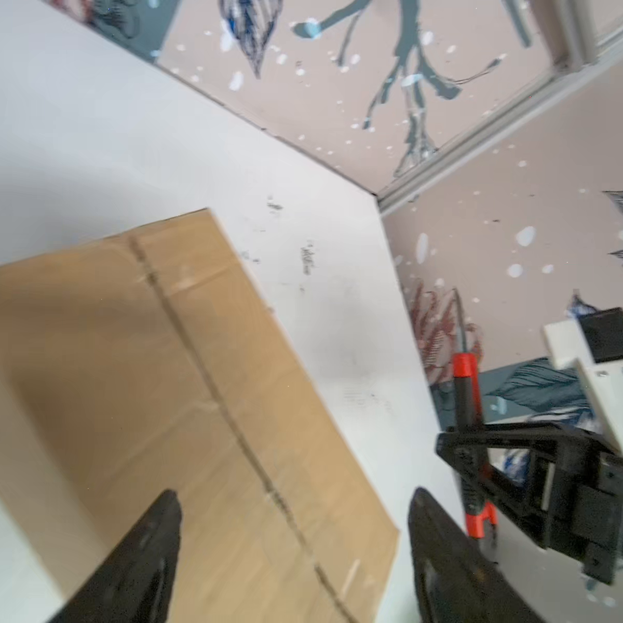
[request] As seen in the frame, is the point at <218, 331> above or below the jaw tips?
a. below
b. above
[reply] b
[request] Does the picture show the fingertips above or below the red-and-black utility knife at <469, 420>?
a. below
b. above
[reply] a
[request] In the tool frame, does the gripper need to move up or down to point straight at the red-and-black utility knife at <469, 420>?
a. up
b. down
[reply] b
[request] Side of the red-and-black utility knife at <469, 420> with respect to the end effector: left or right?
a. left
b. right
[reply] b
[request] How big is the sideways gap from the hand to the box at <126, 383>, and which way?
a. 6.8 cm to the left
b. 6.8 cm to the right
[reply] a
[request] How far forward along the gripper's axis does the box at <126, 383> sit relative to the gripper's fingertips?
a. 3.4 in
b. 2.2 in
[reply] b
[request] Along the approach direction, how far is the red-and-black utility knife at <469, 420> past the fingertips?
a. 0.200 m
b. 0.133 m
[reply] b
